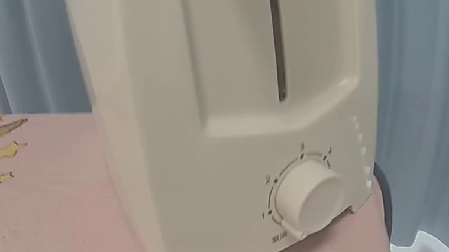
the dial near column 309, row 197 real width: 2.9 cm
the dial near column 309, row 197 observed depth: 11.4 cm
